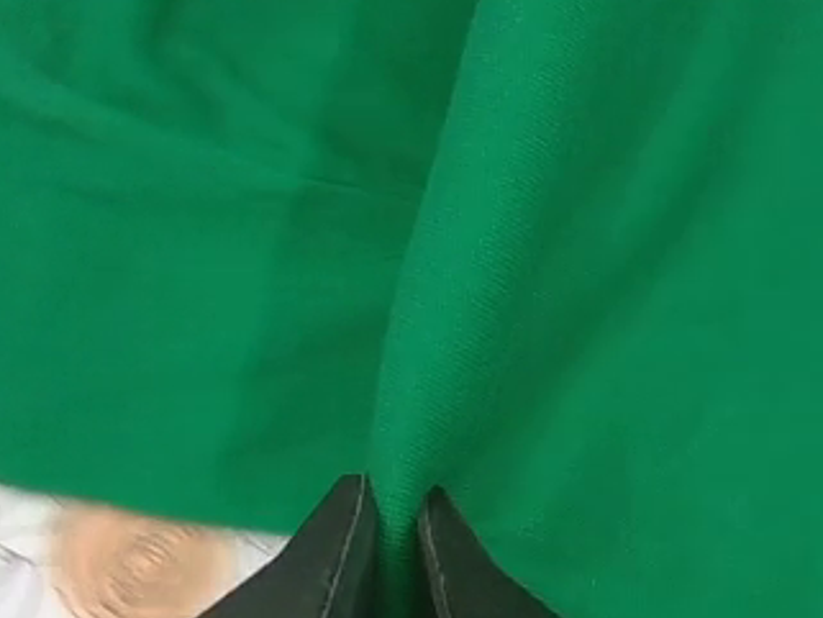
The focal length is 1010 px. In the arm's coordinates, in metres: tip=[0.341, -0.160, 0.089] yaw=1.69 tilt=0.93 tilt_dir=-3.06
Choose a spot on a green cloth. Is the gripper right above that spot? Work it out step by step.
Green cloth: pixel (526, 134)
Spot straight below the gripper: (391, 502)
Error right in the picture ≈ 0.021 m
Error up in the picture ≈ 0.055 m
Picture right, in the arm's axes = (cos(yaw), sin(yaw)) = (cos(1.69), sin(1.69)) = (-0.119, 0.993)
Picture up, in the arm's axes = (-sin(yaw), cos(yaw)) = (-0.993, -0.119)
Move = error right * picture right + error up * picture up = 0.021 * (-0.119, 0.993) + 0.055 * (-0.993, -0.119) = (-0.057, 0.014) m
Target = tip + move = (0.341, -0.160) + (-0.057, 0.014) = (0.284, -0.146) m
Length of the move = sqrt((-0.057)^2 + 0.014^2) = 0.059 m
Lined up (within 0.02 m)? 0.059 >= 0.02, so no
